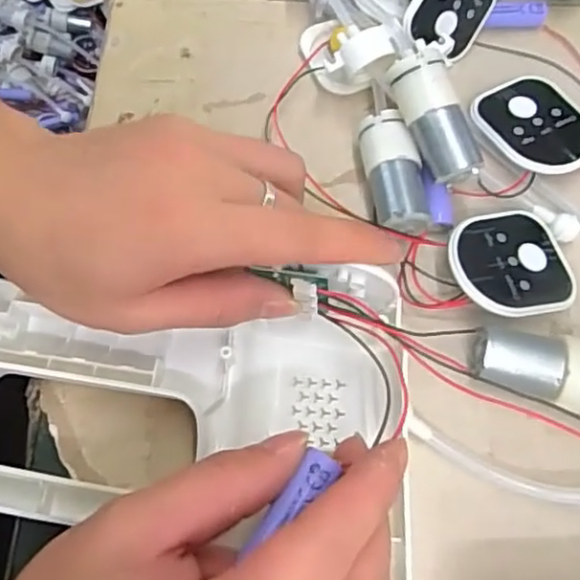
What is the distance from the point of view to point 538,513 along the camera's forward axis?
265mm

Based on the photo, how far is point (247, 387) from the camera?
0.890 feet

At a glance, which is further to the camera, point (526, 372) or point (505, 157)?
point (505, 157)

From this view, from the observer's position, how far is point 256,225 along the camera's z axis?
0.714 feet

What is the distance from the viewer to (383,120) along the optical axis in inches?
11.75

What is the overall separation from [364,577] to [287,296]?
98 millimetres

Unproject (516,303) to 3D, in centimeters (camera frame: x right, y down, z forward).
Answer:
(9.5, 0.5, 27.7)

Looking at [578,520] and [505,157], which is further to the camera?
[505,157]

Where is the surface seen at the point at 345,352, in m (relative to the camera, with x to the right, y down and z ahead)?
(0.023, 0.026, 0.280)

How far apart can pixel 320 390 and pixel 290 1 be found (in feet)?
0.737

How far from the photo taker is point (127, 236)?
0.207 meters

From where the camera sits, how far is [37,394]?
277mm

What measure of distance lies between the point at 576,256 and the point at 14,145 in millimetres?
249

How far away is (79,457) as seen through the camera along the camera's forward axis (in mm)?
267

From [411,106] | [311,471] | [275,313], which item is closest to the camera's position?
[311,471]

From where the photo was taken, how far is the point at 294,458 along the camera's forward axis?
212mm

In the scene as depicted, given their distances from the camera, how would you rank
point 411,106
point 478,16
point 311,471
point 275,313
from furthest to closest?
point 478,16, point 411,106, point 275,313, point 311,471

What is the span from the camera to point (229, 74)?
1.105 feet

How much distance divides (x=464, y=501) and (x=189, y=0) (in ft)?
0.963

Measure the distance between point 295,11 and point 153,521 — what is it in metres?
0.284

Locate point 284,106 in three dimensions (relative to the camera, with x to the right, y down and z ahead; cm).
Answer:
(-0.3, -9.7, 33.1)

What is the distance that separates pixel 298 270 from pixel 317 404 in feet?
0.212

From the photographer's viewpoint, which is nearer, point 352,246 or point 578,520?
point 352,246
